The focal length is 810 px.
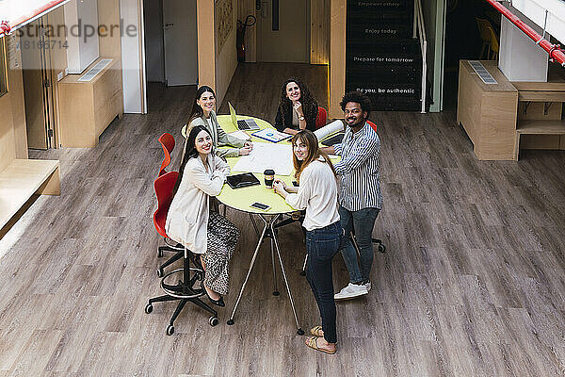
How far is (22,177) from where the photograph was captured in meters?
8.12

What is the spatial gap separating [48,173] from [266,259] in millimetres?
2605

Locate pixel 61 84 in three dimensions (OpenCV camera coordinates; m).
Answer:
(-2.71, -1.28, 9.93)

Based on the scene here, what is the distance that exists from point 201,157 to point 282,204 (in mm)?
687

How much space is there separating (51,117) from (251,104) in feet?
11.4

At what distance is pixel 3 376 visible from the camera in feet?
17.9

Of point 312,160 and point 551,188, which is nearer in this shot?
point 312,160

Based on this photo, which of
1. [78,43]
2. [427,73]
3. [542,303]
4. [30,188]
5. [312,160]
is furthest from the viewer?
[427,73]

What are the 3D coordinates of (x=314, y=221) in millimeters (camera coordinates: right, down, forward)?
(211, 217, 5410)

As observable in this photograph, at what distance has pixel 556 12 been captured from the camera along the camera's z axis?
6.06m

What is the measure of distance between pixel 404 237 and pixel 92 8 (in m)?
5.69

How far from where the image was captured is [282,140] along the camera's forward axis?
740cm

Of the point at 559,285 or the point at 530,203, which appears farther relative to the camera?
the point at 530,203

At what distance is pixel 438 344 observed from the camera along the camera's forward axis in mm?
5855

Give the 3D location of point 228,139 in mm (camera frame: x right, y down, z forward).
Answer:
(-485, -435, 7250)

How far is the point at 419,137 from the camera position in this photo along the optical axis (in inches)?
421

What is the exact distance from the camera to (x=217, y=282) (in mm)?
6199

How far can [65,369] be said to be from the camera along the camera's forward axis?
554cm

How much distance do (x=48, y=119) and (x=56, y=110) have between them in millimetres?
153

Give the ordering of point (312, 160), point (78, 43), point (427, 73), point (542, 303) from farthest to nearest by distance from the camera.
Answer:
point (427, 73) > point (78, 43) > point (542, 303) > point (312, 160)

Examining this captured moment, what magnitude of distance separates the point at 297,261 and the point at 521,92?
13.4 ft

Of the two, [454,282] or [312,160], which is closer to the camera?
[312,160]

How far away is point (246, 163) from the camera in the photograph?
683 centimetres
